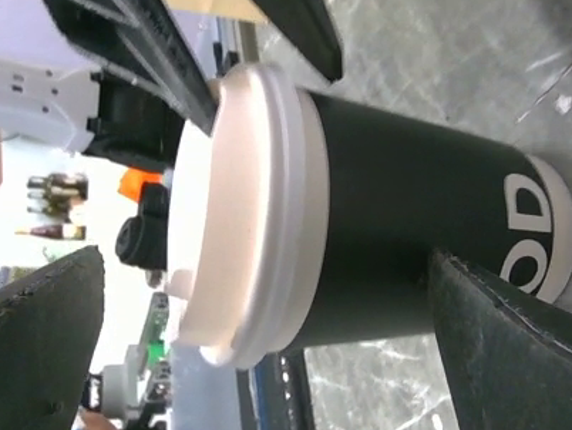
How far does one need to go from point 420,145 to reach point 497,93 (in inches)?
3.17

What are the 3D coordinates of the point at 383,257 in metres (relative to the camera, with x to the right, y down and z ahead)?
(0.025, 0.011, 0.144)

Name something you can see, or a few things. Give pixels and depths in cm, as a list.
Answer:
- coffee (390,221): 14.4 cm

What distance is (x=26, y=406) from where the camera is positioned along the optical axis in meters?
0.105

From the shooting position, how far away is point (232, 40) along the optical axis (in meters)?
0.618

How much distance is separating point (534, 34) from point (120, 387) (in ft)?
3.639

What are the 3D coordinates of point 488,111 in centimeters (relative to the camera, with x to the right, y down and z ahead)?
(8.1, -4.1, 22.1)

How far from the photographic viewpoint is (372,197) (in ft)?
0.465

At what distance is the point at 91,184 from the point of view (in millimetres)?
2807

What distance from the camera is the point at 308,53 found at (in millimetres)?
169

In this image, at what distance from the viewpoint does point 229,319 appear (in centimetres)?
14.0

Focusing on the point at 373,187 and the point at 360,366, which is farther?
the point at 360,366

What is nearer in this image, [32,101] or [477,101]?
[477,101]

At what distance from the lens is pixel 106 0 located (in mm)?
162

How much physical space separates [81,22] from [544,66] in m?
0.163

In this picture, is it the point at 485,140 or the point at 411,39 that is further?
the point at 411,39

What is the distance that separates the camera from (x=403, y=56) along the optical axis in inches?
11.18

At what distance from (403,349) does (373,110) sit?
15.0cm
